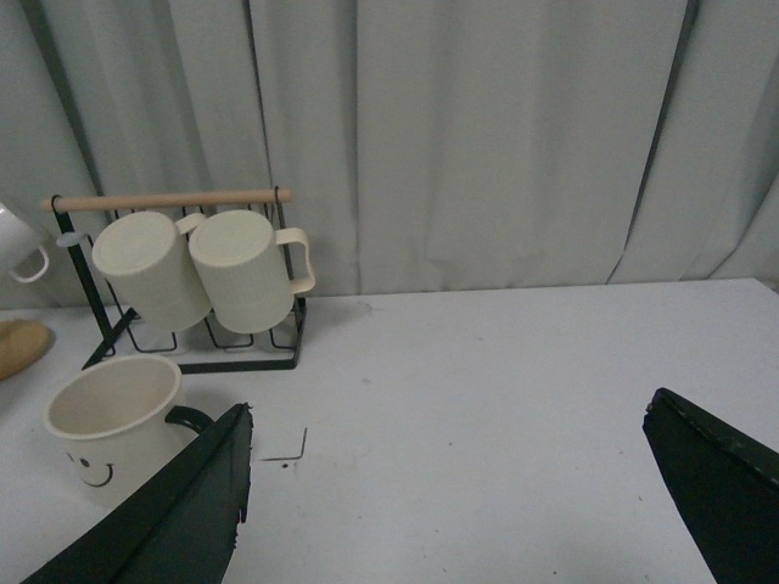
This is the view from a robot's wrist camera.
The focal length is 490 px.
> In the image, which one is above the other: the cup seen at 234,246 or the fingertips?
In the image, the cup seen at 234,246 is above the fingertips.
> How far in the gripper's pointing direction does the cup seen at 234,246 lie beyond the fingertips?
Approximately 0.313 metres.
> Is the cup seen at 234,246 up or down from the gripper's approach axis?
For pointing at the cup seen at 234,246, the required vertical shift in the end effector's frame is down.
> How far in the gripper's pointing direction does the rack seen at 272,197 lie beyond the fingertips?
Approximately 0.388 metres.
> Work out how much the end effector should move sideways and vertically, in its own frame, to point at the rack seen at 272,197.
It's 0.126 metres to the left and 0.084 metres down in the gripper's frame.
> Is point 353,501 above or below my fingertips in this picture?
In the picture, point 353,501 is below the fingertips.
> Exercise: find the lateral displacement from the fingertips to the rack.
About 0.126 metres to the left, I think.
